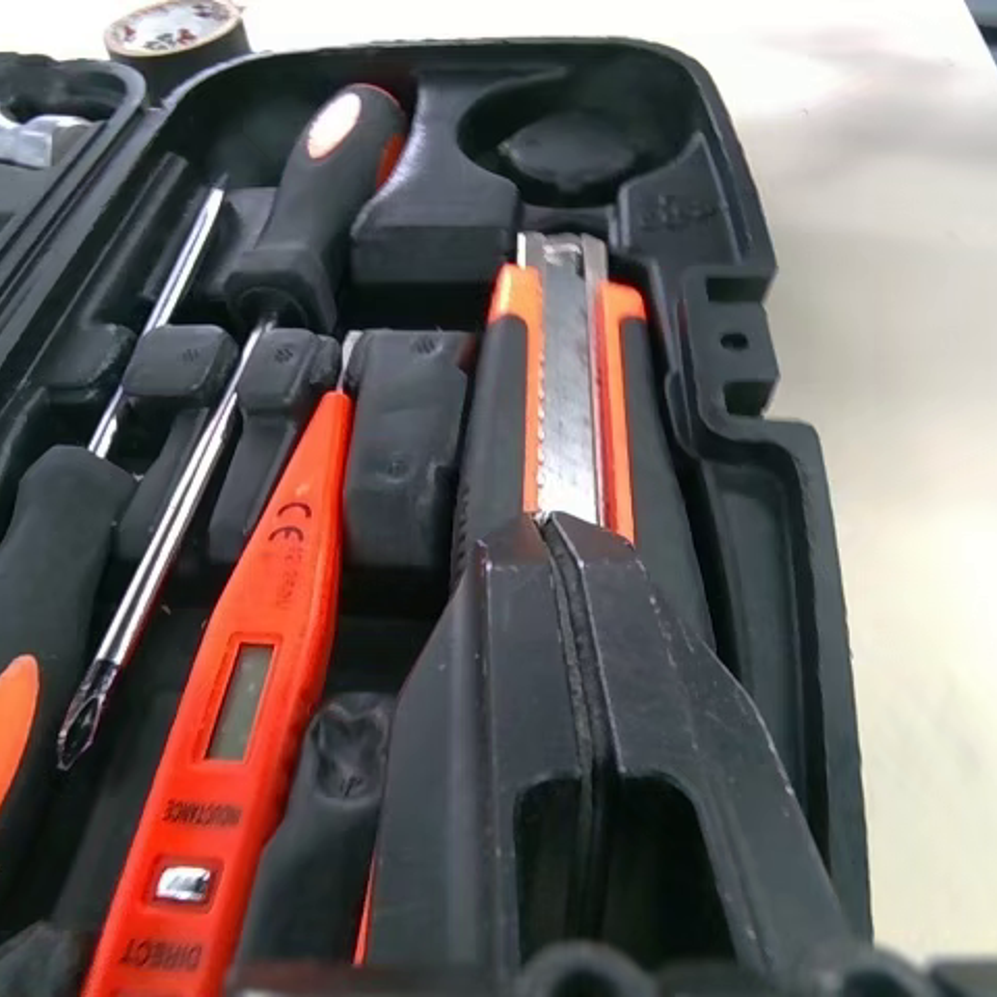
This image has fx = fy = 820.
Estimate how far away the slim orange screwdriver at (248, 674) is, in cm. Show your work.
Real span ≈ 1.8 cm
Edges: (199, 658), (319, 699)
Apparent span = √((319 - 199)² + (699 - 658)²) = 127 px
Depth = focal length × real span / apparent span = 820 × 1.8 / 127 = 11.6 cm
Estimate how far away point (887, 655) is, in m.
0.130
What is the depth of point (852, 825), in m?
0.089
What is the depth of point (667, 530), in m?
0.121
